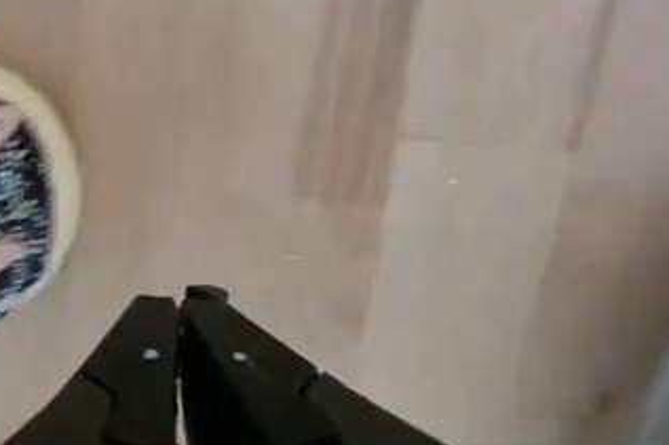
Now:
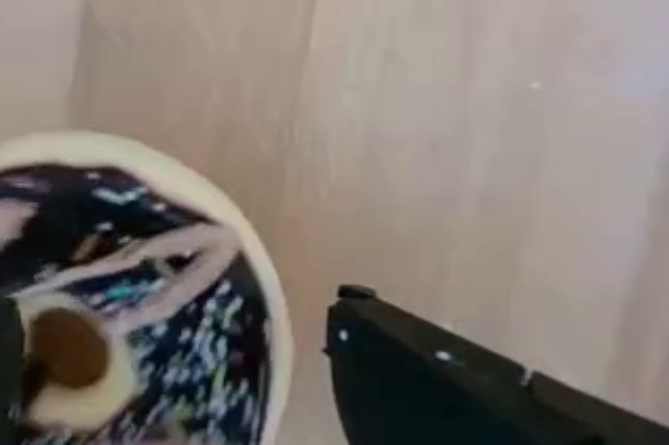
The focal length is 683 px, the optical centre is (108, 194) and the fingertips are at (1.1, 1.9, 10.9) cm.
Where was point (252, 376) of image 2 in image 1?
[39, 195]
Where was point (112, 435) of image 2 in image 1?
out of view
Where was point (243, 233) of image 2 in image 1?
[28, 104]
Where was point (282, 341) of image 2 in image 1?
[62, 170]
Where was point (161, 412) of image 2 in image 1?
out of view
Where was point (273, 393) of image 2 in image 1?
[57, 203]
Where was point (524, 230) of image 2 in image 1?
[228, 82]
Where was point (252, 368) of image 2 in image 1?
[39, 190]
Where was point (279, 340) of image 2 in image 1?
[59, 170]
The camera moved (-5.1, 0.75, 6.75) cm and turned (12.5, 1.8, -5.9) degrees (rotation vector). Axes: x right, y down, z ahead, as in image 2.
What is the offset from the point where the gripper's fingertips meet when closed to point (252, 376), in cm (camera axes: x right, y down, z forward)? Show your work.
Same point in image 1: (39, 195)
Lens distortion: small
Without the rotation = (39, 195) rotated by (-12.5, -1.8, 5.9) degrees = (8, 338)
Disparity in x = 8 − 252 = -244 px
Pixels from centre = 8 − 108 = -100 px
Depth = (focal length × move right − pixels from centre × move ahead) / disparity = (683 × (-5.1) − (-100) × 6.75) / (-244) = (-3483.3 − (-675)) / (-244) = -2808.3 / (-244) = 11.5 cm
Right of the camera = (x − centre x) × depth / focal length = (252 − 108) × 11.5 / 683 = 2.4 cm
Down from the camera = (y − centre y) × depth / focal length = (376 − 194) × 11.5 / 683 = 3.1 cm
Offset = (right, down, depth) − fingertips = (2.4, 3.1, 11.5) − (1.1, 1.9, 10.9) = (1.3, 1.2, 0.6) cm
Between the fingers? maybe
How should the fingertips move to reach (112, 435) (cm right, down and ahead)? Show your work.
Same point in image 1: out of view, so can't triangulate
Estimated depth ≈ 11.8 cm
Right of the camera = (x − centre x) × depth / focal length = (112 − 108) × 11.8 / 683 = 0.1 cm
Down from the camera = (y − centre y) × depth / focal length = (435 − 194) × 11.8 / 683 = 4.2 cm
Offset = (right, down, depth) − fingertips = (0.1, 4.2, 11.8) − (1.1, 1.9, 10.9) = (-1.0, 2.3, 0.9) cm
Between the fingers? no
